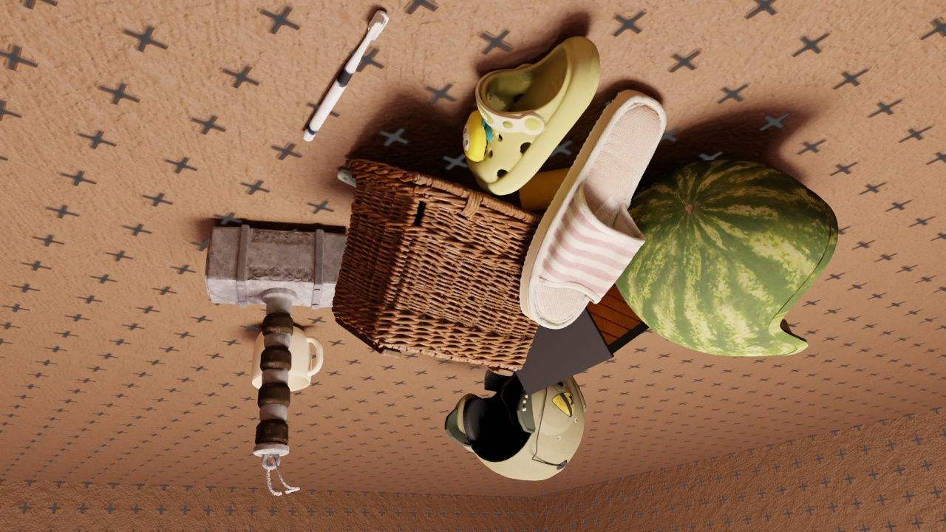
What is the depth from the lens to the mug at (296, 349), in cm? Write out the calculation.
Edges: (252, 359), (323, 359)
Real span parallel to the image plane ≈ 12.1 cm
Apparent span = 323 - 252 = 71 px
Focal length ≈ 680 px
Distance = focal length × real span / apparent span = 680 × 12.1 / 71 = 115.9 cm
